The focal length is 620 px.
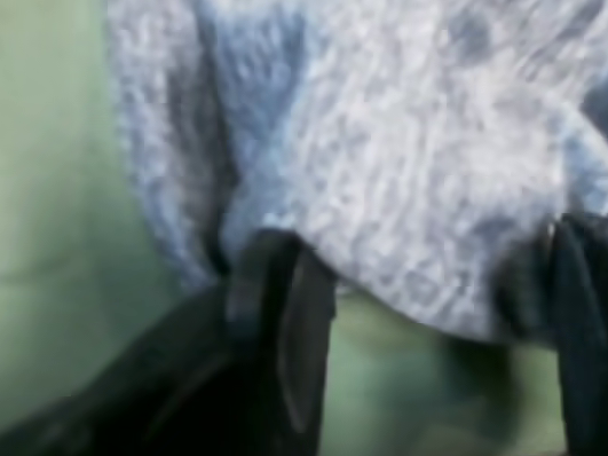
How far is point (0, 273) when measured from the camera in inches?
6.17

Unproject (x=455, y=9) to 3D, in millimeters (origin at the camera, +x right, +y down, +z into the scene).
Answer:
(30, -42, 123)

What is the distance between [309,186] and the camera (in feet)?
0.346

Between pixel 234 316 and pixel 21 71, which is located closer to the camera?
pixel 234 316

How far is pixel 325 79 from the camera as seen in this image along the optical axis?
0.112m

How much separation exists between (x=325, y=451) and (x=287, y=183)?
7.6 cm

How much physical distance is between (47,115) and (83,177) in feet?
0.048

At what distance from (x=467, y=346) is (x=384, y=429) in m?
0.029

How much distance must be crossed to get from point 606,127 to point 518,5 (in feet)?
0.107

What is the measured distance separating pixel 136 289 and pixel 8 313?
2.8cm

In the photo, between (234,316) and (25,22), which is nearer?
(234,316)

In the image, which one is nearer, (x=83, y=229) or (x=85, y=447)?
(x=85, y=447)

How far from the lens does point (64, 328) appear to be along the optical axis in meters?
0.155

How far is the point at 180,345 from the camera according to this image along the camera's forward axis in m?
0.082

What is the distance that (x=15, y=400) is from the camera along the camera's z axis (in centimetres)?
15.5

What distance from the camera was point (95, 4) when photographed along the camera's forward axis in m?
0.153

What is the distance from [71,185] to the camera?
0.155 meters

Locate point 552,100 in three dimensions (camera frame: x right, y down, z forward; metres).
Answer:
(0.052, -0.027, 0.127)

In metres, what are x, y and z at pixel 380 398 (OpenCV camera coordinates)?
(0.019, 0.042, 0.149)

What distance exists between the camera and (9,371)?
0.512 feet
